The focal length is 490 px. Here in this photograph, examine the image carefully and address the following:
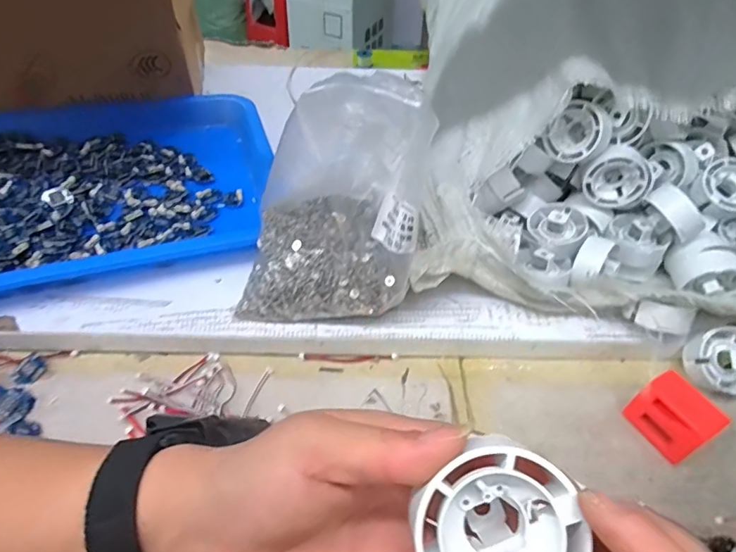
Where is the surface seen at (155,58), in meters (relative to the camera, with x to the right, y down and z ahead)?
(-0.281, -0.287, 0.643)

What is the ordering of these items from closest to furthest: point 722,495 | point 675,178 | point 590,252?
1. point 722,495
2. point 590,252
3. point 675,178

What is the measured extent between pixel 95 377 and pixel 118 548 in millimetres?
292

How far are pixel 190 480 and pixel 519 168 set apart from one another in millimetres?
414

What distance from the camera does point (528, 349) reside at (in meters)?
0.440

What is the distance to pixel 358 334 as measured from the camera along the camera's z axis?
43.4cm

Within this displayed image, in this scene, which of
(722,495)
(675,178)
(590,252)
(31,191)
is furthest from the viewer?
(31,191)

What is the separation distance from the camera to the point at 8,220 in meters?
0.515

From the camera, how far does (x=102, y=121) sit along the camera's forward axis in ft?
2.154

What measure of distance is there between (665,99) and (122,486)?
0.524 metres

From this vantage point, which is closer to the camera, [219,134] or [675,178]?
[675,178]

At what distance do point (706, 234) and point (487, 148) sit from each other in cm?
22.0

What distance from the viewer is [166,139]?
2.210ft

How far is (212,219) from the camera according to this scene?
1.780ft

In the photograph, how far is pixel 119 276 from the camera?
0.474 metres

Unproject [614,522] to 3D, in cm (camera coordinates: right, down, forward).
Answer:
(6.9, 6.8, 13.5)

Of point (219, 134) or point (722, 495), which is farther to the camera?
point (219, 134)

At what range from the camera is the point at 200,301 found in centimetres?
46.2

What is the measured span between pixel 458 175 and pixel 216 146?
1.239 ft

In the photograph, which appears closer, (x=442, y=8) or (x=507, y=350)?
(x=507, y=350)

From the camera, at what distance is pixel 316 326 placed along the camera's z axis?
438mm

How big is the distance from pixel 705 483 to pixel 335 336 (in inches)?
12.19

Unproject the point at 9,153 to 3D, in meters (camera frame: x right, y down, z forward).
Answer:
(-0.448, -0.153, 0.604)
